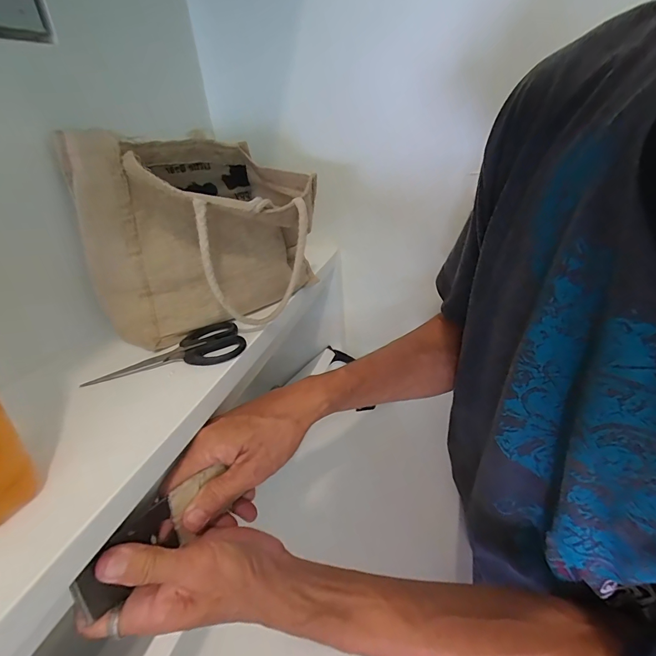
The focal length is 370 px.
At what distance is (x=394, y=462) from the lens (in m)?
0.56

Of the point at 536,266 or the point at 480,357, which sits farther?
the point at 480,357

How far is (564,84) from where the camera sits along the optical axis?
216 mm

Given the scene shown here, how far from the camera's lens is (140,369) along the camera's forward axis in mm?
320

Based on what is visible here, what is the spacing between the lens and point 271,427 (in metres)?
0.29

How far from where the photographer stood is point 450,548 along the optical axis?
0.48m

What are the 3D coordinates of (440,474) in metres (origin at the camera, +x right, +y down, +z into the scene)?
(0.163, 0.211, 0.539)

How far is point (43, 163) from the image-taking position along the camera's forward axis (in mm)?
334

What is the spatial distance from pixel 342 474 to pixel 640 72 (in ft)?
1.68

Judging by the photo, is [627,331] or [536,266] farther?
[536,266]

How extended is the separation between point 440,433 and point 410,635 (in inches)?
13.49

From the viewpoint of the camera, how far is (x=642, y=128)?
6.32 inches

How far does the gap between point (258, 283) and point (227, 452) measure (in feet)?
0.55

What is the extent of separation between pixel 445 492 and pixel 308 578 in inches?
12.46

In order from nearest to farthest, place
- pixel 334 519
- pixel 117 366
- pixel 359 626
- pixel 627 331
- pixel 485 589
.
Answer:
pixel 627 331, pixel 359 626, pixel 485 589, pixel 117 366, pixel 334 519

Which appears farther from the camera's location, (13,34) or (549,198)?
(13,34)

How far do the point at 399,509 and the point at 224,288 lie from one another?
38.4 cm

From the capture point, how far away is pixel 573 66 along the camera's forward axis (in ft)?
0.70

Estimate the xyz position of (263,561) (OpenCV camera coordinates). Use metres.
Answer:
(-0.044, 0.162, 0.259)

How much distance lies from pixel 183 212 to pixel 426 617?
0.36 meters

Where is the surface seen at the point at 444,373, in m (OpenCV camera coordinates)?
(0.123, 0.048, 0.395)

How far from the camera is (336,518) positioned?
1.671 ft

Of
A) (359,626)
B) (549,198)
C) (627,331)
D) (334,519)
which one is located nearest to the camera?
(627,331)
